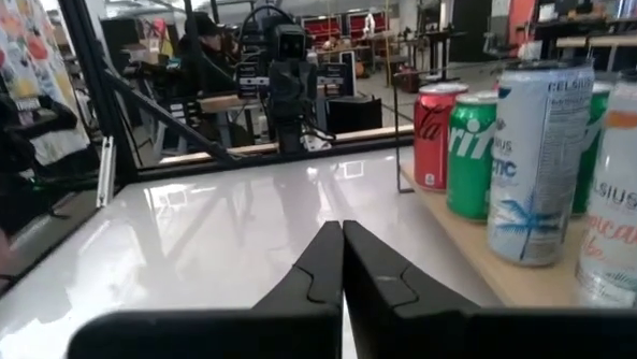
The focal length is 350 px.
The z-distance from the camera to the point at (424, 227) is 1.5 feet.
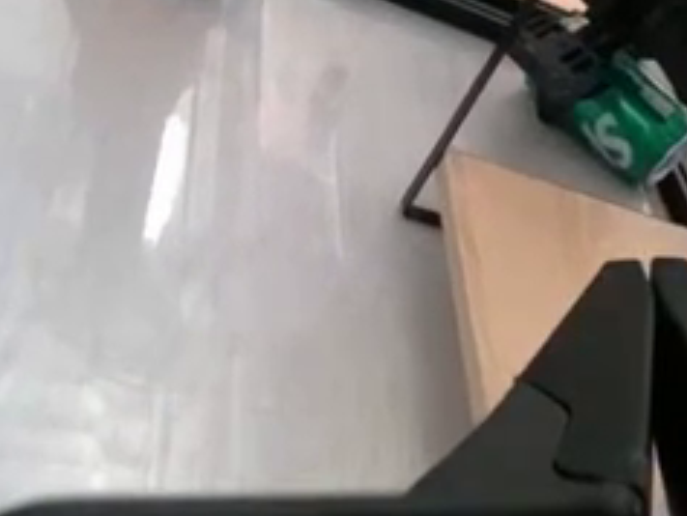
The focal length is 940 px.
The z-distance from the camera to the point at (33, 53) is 1.6 feet.
